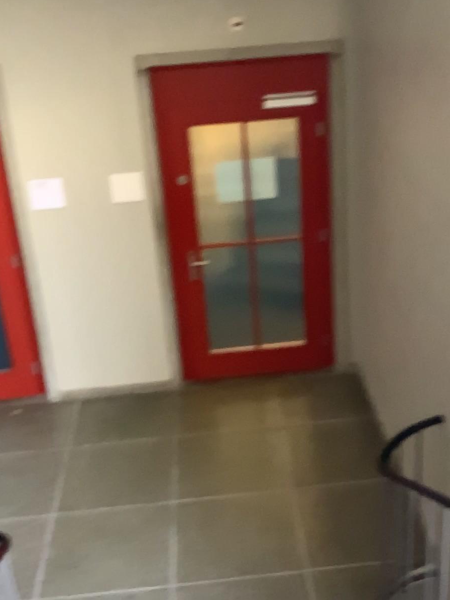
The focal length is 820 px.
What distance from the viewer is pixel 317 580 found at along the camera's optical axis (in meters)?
4.33

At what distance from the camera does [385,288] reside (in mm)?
4930

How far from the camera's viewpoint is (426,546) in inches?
140

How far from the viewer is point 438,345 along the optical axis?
3.96 m

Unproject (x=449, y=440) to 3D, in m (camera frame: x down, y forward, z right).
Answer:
(0.67, 3.91, 1.08)

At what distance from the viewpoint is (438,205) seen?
3741 mm

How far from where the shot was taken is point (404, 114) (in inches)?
164

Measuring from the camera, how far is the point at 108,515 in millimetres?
4932

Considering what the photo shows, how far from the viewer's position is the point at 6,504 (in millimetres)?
5043

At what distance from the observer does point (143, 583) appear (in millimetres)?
4425
